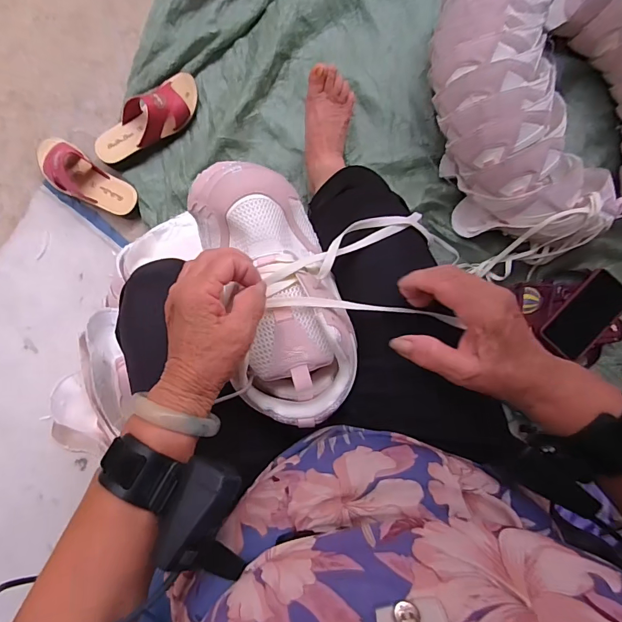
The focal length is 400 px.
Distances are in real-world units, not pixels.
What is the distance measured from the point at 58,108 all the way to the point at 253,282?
2.411ft

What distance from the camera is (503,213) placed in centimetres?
74.4

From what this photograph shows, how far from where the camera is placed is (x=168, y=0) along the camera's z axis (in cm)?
76.2

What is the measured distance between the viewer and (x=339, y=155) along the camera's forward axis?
0.724 m

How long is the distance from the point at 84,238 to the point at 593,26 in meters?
0.958

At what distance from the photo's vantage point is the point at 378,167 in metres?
0.793

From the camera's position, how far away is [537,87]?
2.245ft

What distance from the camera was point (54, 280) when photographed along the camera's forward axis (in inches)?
29.58

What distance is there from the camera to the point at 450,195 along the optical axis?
0.784 metres

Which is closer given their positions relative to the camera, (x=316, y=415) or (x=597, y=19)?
(x=316, y=415)

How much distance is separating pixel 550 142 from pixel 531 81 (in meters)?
0.094

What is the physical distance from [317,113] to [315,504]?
626 mm

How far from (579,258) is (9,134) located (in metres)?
1.117

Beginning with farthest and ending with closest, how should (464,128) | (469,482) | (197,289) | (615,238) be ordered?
(615,238)
(464,128)
(469,482)
(197,289)

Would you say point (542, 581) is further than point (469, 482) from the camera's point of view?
No

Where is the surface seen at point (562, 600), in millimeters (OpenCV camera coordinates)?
(118, 139, 196)

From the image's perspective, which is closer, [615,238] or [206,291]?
[206,291]

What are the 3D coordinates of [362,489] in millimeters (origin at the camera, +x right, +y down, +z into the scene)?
(36, 137, 302)

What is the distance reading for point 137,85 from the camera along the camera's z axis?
77.8 cm

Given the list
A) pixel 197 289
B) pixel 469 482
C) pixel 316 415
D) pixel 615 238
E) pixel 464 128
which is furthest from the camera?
pixel 615 238

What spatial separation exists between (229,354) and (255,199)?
6.33 inches

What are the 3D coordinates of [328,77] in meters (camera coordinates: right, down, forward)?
(0.020, -0.376, 0.699)

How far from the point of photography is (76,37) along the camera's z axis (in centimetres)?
82.2
